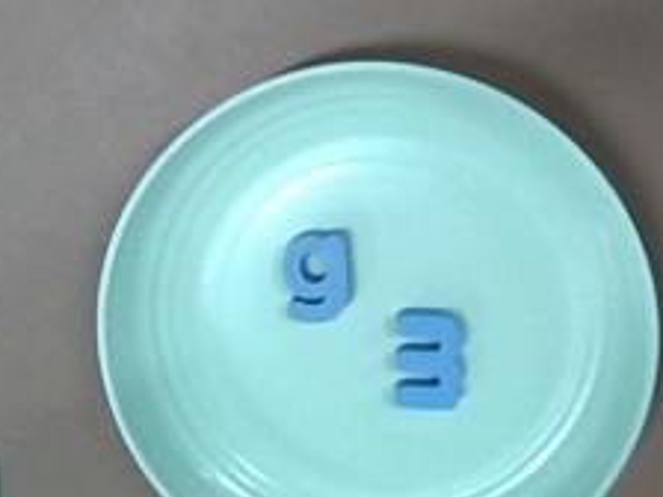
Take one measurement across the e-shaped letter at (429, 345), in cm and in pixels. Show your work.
Actual size: about 3.8 cm
Opposite edges: (427, 410), (431, 309)
Size in pixels = sqrt((431 - 427)^2 + (410 - 309)^2) = 101 px
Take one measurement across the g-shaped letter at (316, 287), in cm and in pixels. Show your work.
Actual size: about 3.4 cm
Opposite edges: (316, 232), (316, 320)
Size in pixels = 320 - 232 = 88 px
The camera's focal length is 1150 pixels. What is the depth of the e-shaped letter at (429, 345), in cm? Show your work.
Distance from the camera = focal length * actual size / size in pixels = 1150 * 3.8 / 101 = 43.3 cm
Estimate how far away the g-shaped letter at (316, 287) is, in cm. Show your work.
Distance from the camera = focal length * actual size / size in pixels = 1150 * 3.4 / 88 = 44.4 cm
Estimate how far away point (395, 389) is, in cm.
42.6
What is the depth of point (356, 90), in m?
0.405
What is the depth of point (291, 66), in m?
0.421
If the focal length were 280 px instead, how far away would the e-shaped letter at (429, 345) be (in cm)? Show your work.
Distance from the camera = focal length * actual size / size in pixels = 280 * 3.8 / 101 = 10.5 cm
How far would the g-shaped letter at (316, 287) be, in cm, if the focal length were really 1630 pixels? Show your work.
Distance from the camera = focal length * actual size / size in pixels = 1630 * 3.4 / 88 = 63.0 cm
